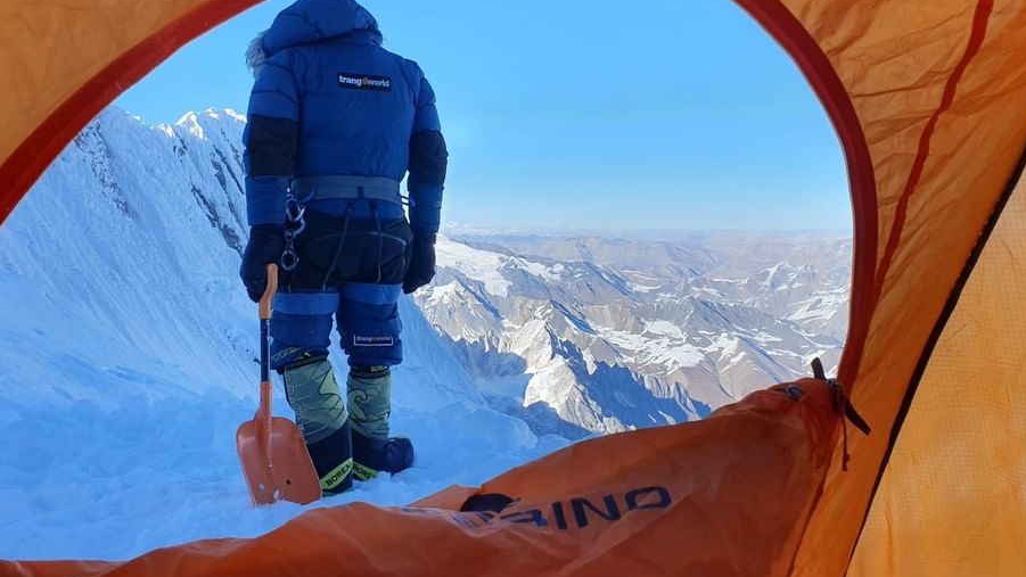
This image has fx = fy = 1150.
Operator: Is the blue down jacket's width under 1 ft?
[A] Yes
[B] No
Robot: B
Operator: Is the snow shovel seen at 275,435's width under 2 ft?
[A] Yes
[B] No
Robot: A
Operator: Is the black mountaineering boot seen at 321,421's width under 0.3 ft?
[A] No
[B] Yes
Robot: A
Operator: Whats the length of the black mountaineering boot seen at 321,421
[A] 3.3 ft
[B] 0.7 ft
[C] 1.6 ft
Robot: C
